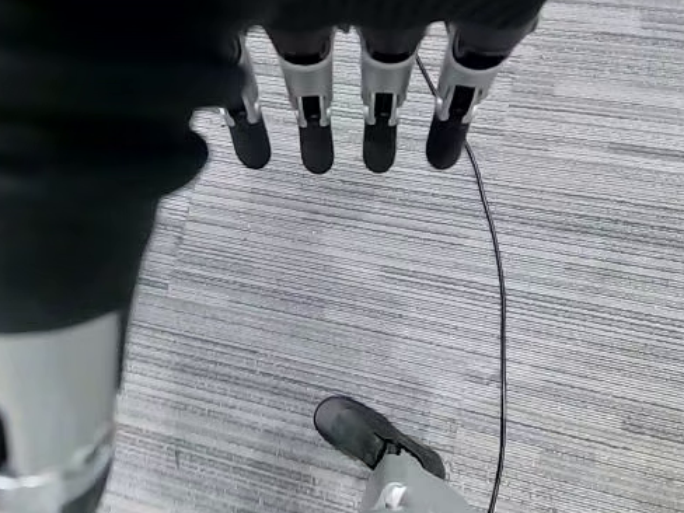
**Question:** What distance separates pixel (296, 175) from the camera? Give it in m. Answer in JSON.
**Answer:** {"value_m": 0.649}

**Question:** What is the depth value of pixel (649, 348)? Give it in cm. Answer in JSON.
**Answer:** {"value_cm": 54.5}

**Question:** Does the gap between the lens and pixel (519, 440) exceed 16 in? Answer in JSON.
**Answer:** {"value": true}

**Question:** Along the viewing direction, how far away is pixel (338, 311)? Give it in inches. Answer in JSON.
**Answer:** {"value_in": 23.7}

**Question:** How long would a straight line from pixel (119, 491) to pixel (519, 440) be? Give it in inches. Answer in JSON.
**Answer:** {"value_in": 20.9}

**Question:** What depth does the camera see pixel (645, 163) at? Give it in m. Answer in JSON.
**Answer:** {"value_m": 0.580}

